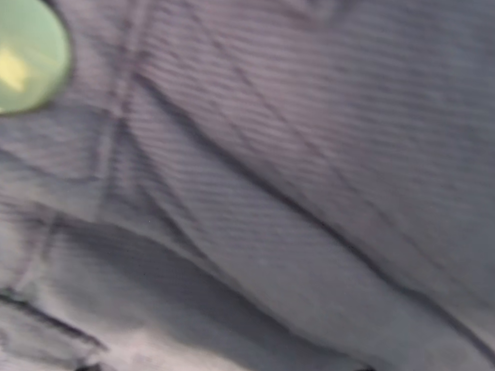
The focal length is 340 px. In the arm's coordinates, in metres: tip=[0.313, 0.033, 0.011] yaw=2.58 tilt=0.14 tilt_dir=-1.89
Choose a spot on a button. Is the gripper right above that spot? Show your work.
Button: at (3, 57)
Going straight down, the gripper lands at: (218, 369)
Gap right in the image ≈ -0.045 m
Gap up in the image ≈ 0.077 m
Image right, in the arm's axes = (cos(yaw), sin(yaw)) = (cos(2.58), sin(2.58)) = (-0.846, 0.533)
Image up, in the arm's axes = (-sin(yaw), cos(yaw)) = (-0.533, -0.846)
Move = gap right × image right + gap up × image up = -0.045 × (-0.846, 0.533) + 0.077 × (-0.533, -0.846) = (-0.003, -0.089) m
Target = tip + move = (0.313, 0.033) + (-0.003, -0.089) = (0.310, -0.056) m
Length of the move = √((-0.003)² + (-0.089)²) = 0.089 m
Lined up (within 0.02 m)? 0.089 ≥ 0.02, so no
